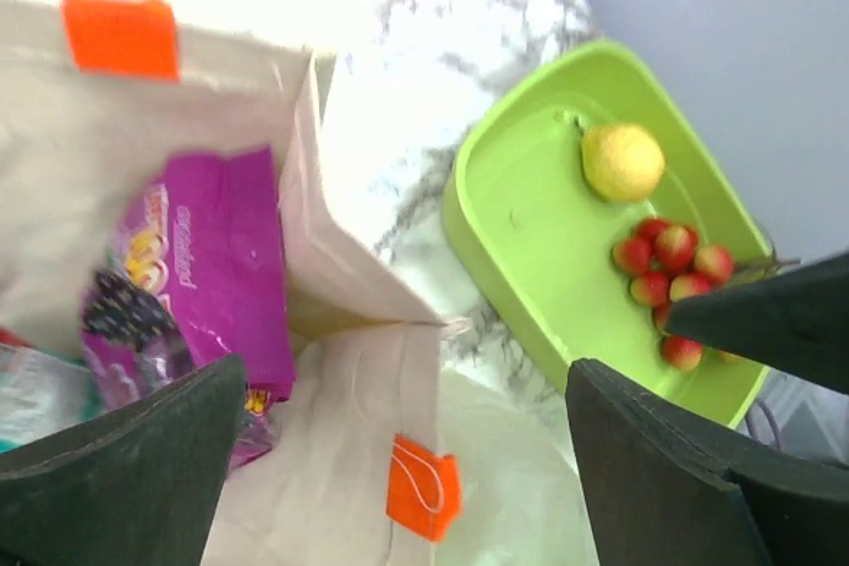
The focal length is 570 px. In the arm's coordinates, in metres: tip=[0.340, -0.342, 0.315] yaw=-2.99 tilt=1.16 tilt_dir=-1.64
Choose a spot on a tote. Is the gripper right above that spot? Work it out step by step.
Tote: at (90, 88)
Spot straight below the gripper: (293, 400)
Error right in the picture ~ -0.097 m
Error up in the picture ~ 0.125 m
Picture right, in the arm's axes = (cos(yaw), sin(yaw)) = (cos(-2.99), sin(-2.99)) = (-0.989, -0.151)
Picture up, in the arm's axes = (-sin(yaw), cos(yaw)) = (0.151, -0.989)
Move = error right * picture right + error up * picture up = -0.097 * (-0.989, -0.151) + 0.125 * (0.151, -0.989) = (0.115, -0.109) m
Target = tip + move = (0.340, -0.342) + (0.115, -0.109) = (0.455, -0.451) m
Length of the move = sqrt(0.115**2 + (-0.109)**2) = 0.158 m
Lined up (within 0.02 m)? 0.158 >= 0.02, so no
